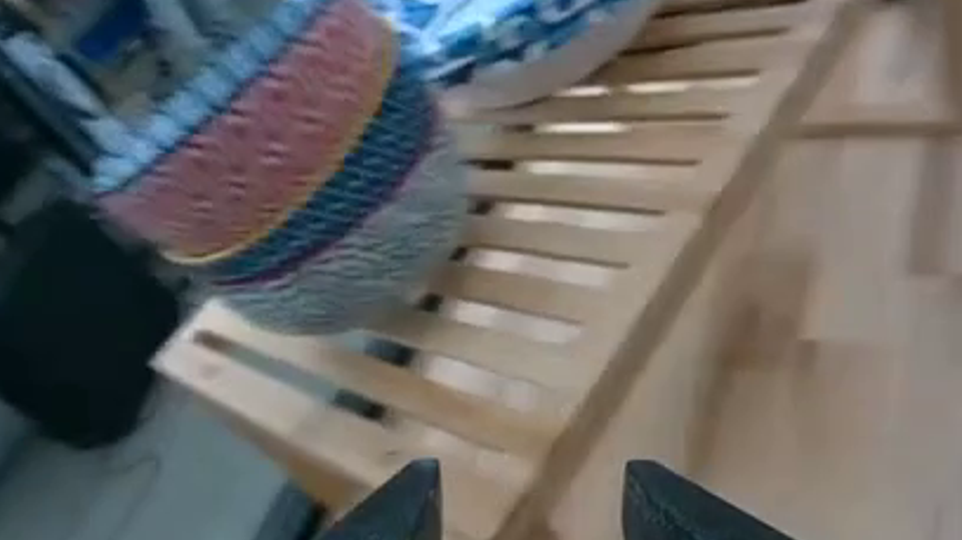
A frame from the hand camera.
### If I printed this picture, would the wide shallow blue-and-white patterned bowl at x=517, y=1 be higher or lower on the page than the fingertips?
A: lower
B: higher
B

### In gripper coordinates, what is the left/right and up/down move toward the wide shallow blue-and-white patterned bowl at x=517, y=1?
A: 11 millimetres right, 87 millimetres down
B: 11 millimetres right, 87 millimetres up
B

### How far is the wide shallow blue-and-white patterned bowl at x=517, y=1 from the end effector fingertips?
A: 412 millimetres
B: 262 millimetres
B

